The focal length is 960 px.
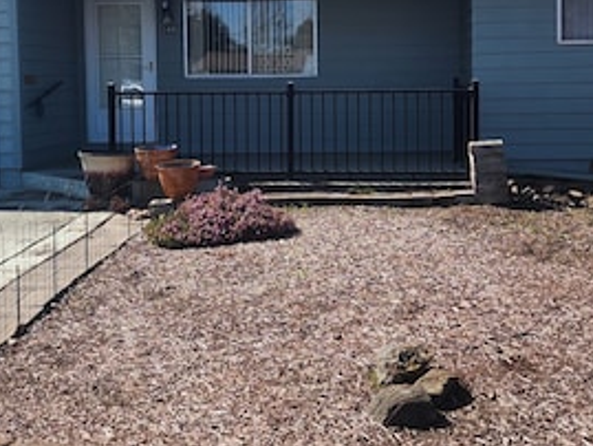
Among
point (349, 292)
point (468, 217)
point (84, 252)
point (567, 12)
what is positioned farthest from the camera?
point (567, 12)

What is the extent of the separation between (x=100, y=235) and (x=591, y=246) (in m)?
3.76

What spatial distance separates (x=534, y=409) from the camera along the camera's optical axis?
12.0 ft

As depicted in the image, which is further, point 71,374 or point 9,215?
point 9,215

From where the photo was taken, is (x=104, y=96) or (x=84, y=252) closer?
(x=84, y=252)

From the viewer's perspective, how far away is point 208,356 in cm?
443

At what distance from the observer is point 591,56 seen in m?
10.4

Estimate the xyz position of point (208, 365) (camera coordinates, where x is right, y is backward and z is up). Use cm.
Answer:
(-39, -431, -62)

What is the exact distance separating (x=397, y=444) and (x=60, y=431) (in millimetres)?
1231

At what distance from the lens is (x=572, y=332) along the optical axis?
4.63 m

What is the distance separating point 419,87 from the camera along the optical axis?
11528 millimetres

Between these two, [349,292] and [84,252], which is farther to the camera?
[84,252]

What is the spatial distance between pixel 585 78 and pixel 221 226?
5111mm

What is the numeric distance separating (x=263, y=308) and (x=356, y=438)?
187 cm

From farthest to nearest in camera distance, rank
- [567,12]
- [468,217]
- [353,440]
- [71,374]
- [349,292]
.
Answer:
[567,12], [468,217], [349,292], [71,374], [353,440]

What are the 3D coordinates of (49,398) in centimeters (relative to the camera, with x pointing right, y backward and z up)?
(-99, -394, -70)

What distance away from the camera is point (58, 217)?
8.67m

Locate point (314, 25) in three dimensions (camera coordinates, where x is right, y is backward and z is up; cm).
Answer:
(21, -1136, 238)

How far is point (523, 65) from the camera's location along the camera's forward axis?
34.1 feet

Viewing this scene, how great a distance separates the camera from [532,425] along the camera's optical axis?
3503 millimetres

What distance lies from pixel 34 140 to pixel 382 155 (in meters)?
3.92

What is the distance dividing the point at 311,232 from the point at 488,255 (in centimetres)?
157

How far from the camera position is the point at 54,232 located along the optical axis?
772cm
